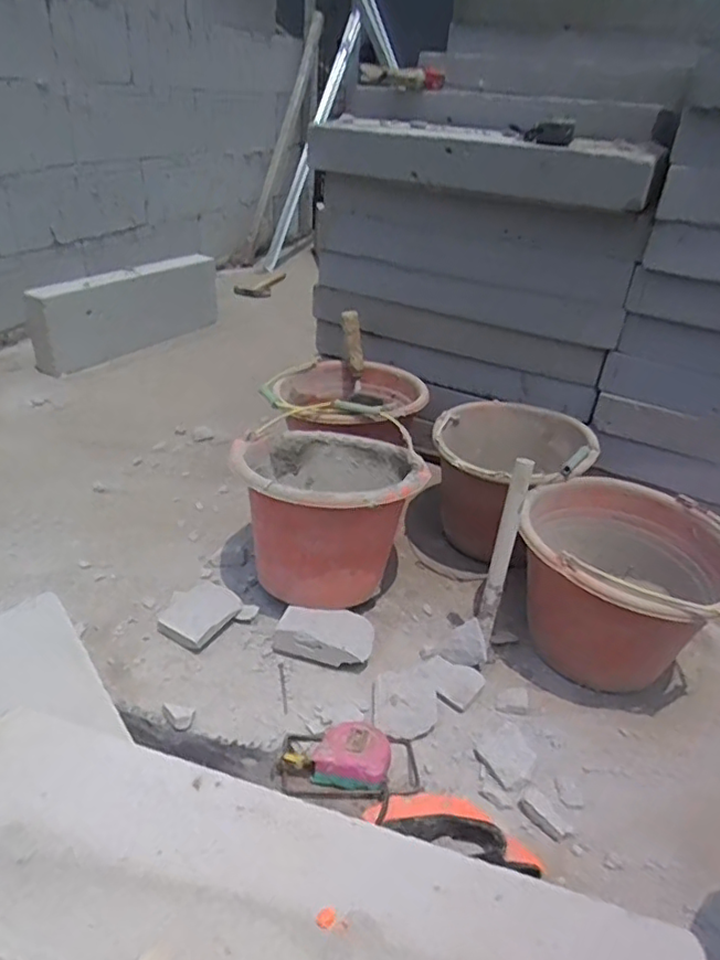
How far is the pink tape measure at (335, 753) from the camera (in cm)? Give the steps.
Edges: (281, 757), (390, 764)
Real span ~ 12.5 cm
Span in pixels = sqrt((390 - 281)**2 + (764 - 757)**2) = 109 px
Focal length ~ 640 px
Depth = focal length * real span / span in pixels = 640 * 12.5 / 109 = 73.4 cm
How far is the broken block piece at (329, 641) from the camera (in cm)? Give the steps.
Edges: (277, 623), (373, 647)
Real span ~ 13.9 cm
Span in pixels = sqrt((373 - 277)**2 + (647 - 623)**2) = 99 px
Depth = focal length * real span / span in pixels = 640 * 13.9 / 99 = 89.9 cm
